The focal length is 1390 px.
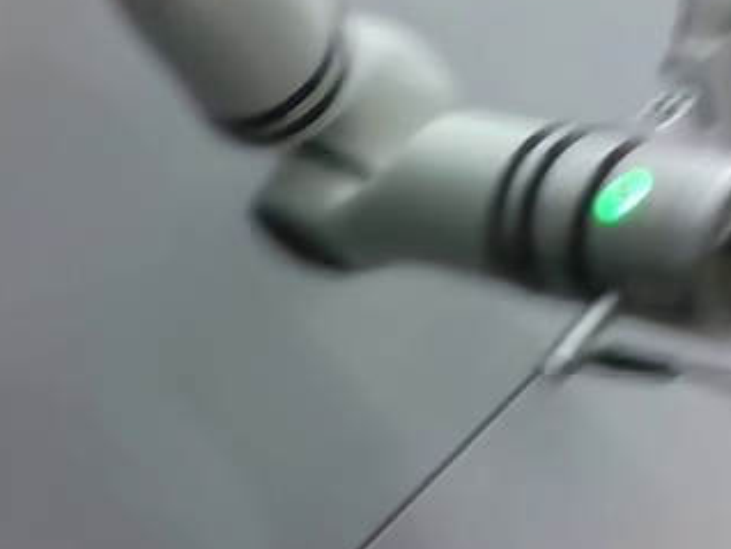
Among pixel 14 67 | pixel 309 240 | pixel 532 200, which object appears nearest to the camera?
pixel 532 200

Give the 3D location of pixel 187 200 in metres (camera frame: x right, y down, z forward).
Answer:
(-0.081, -0.033, 0.638)

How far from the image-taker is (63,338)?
631 millimetres

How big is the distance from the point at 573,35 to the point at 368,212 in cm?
23.5

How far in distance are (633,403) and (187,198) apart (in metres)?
0.239

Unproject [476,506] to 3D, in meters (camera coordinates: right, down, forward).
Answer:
(0.054, 0.113, 0.672)

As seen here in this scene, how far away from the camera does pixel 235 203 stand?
25.28 inches

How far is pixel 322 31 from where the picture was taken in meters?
0.447

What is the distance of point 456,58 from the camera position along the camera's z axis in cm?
65.7

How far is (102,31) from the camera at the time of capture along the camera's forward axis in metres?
0.627

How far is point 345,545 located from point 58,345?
0.165 metres

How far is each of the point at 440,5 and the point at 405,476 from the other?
22.4cm

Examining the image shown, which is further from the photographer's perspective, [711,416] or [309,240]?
[711,416]

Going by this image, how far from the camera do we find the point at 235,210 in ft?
2.107

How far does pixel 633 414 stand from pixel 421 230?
0.880ft

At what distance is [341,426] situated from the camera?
0.658 m

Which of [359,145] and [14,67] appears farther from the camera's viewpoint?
[14,67]

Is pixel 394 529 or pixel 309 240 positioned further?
pixel 394 529

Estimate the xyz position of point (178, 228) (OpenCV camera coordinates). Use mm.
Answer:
(-85, -21, 638)

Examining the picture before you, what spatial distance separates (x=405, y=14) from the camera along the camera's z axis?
2.140 ft

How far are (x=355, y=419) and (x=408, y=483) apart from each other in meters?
0.042

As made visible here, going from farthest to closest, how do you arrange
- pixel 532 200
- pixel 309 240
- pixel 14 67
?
pixel 14 67, pixel 309 240, pixel 532 200

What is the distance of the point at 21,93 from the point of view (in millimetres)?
623
